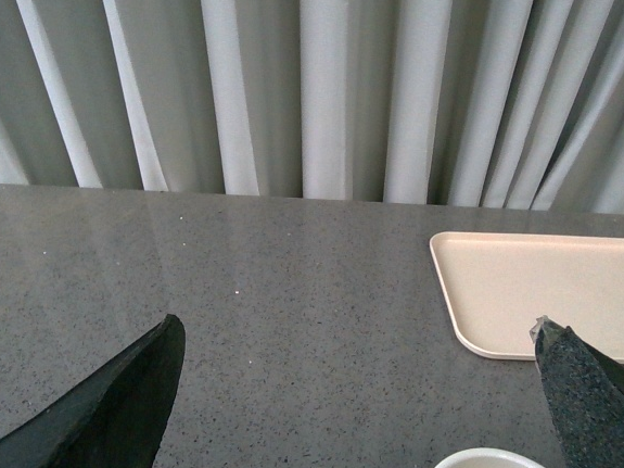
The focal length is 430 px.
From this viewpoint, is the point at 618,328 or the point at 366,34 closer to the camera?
the point at 618,328

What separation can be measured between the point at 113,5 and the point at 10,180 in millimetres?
398

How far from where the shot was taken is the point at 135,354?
0.082 m

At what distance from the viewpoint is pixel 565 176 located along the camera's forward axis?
65.2 cm

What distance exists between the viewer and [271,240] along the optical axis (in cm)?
59.8

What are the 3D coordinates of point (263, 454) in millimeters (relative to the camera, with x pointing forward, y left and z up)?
(327, 37, -168)

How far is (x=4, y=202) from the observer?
2.312 feet

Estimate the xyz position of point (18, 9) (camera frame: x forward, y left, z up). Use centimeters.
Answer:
(61.5, 41.3, 31.7)

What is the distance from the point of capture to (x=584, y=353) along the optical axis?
0.084m

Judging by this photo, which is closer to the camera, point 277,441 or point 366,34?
point 277,441

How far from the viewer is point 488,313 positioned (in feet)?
1.532

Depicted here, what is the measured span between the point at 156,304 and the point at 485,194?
20.37 inches

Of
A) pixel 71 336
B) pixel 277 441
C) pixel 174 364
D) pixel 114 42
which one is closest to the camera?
pixel 174 364

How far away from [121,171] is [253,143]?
10.21 inches

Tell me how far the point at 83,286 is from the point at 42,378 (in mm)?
140

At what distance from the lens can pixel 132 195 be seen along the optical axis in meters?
0.722

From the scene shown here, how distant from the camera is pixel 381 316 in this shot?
462mm

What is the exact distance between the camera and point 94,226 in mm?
634

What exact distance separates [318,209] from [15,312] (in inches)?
16.30

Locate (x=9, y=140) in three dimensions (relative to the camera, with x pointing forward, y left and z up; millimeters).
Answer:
(716, 499, 154)

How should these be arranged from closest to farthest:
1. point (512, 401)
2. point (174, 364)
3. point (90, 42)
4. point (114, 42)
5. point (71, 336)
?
point (174, 364)
point (512, 401)
point (71, 336)
point (114, 42)
point (90, 42)

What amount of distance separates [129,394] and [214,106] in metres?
0.654
